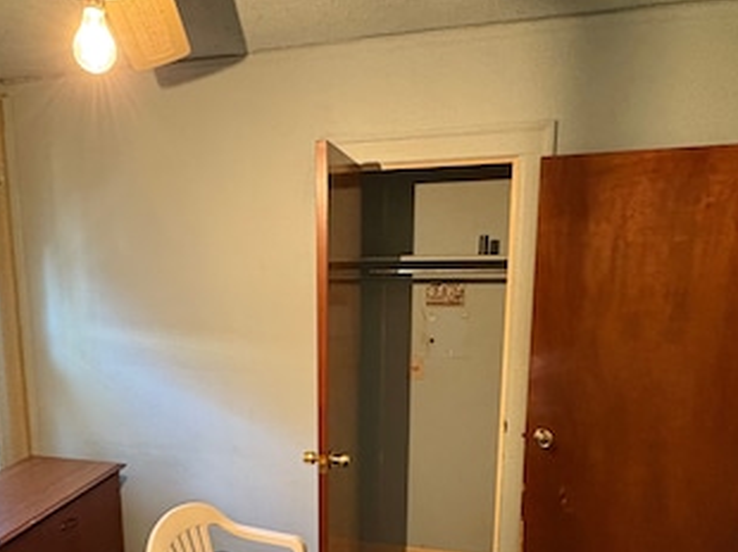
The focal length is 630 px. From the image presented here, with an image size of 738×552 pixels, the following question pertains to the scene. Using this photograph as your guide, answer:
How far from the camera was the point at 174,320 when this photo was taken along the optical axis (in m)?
2.60

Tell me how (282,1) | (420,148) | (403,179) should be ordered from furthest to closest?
1. (403,179)
2. (420,148)
3. (282,1)

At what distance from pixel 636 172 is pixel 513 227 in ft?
1.35

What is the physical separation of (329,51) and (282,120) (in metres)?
0.30

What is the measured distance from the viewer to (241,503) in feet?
8.44

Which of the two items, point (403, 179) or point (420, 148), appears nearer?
point (420, 148)

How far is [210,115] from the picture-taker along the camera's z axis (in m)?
2.55

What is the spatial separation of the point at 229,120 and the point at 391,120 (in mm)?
632

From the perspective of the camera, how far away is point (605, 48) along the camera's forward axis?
237cm

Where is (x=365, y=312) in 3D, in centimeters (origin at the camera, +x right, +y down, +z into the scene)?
(-4, 19, 305)

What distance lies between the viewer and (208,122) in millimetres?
2550

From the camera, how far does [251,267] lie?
2.55m

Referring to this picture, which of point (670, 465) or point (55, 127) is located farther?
point (55, 127)

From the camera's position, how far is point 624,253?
221 centimetres

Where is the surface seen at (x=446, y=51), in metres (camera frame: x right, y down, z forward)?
(0.24, -0.77, 2.43)

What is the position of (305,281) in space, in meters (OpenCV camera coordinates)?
(-0.27, 0.04, 2.52)

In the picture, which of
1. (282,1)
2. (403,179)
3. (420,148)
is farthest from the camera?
(403,179)

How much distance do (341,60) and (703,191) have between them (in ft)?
4.21

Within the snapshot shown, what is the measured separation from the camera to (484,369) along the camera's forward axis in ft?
10.1

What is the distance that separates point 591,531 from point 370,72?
1.83 meters

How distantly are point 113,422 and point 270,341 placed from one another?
85 centimetres

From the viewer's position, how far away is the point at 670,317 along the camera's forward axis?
2193mm
